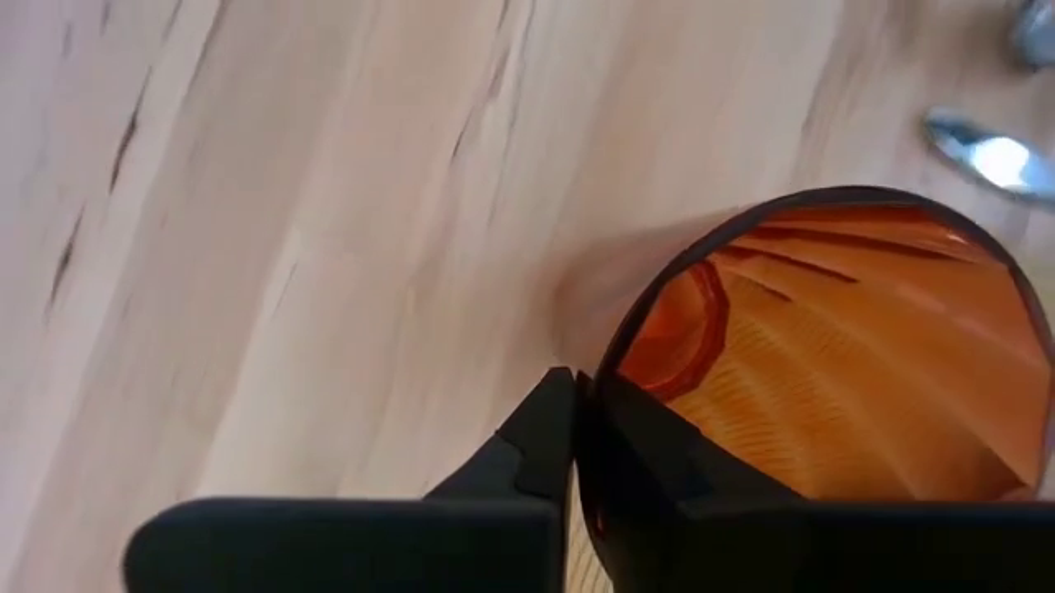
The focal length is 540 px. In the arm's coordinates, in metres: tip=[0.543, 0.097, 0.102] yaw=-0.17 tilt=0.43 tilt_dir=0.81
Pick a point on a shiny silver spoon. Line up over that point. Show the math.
Shiny silver spoon: pixel (991, 155)
Where the gripper would land: (498, 355)
Gap right in the picture: about 0.231 m
Gap up in the picture: about 0.087 m
Picture right, in the arm's axes = (cos(yaw), sin(yaw)) = (cos(-0.17), sin(-0.17)) = (0.986, -0.169)
Picture up, in the arm's axes = (-sin(yaw), cos(yaw)) = (0.169, 0.986)
Move = gap right * picture right + gap up * picture up = 0.231 * (0.986, -0.169) + 0.087 * (0.169, 0.986) = (0.242, 0.047) m
New position = tip + move = (0.543, 0.097) + (0.242, 0.047) = (0.785, 0.144) m
Distance to move = sqrt(0.242^2 + 0.047^2) = 0.247 m
Lined up already (within 0.02 m)? 0.247 >= 0.02, so no
